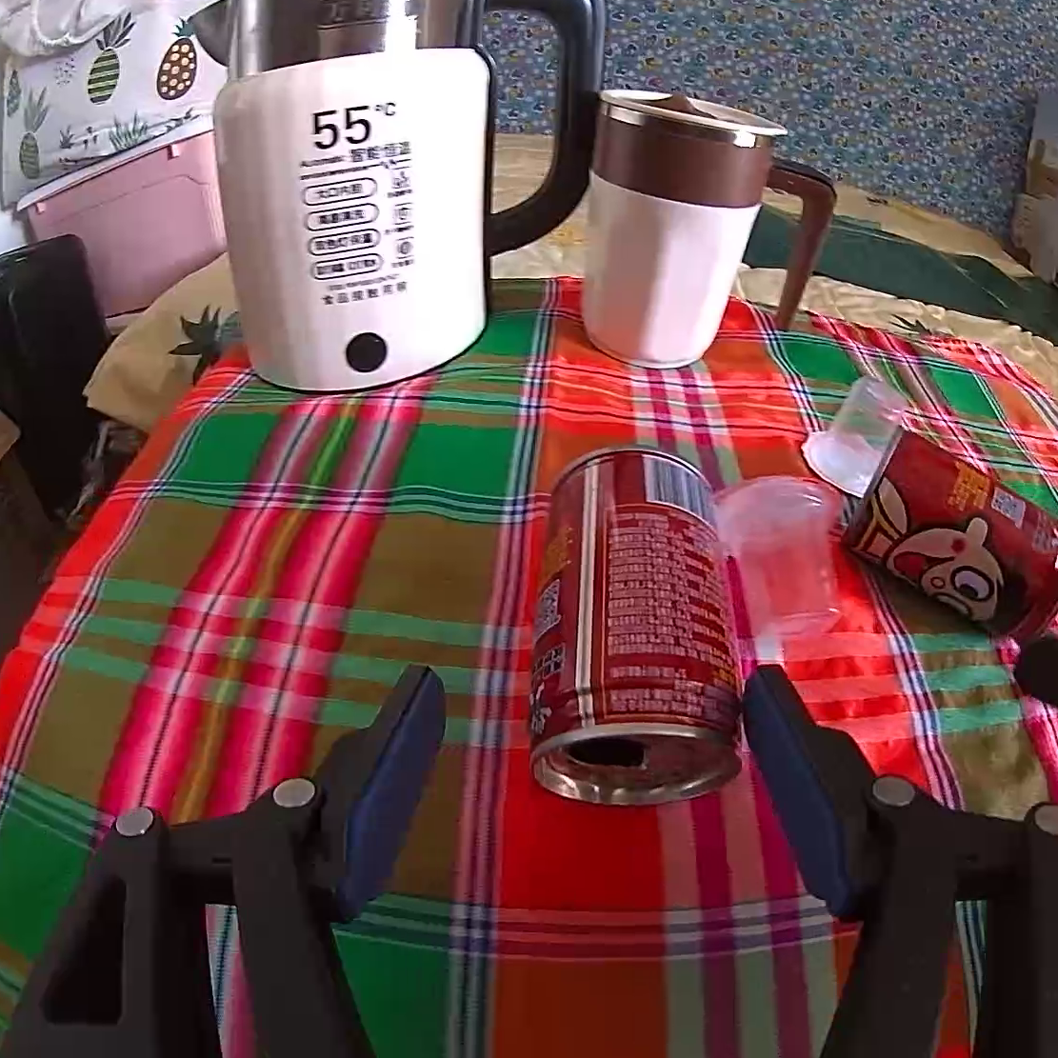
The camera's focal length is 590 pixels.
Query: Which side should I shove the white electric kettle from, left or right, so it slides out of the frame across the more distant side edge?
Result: left
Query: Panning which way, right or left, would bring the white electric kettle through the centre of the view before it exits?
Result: left
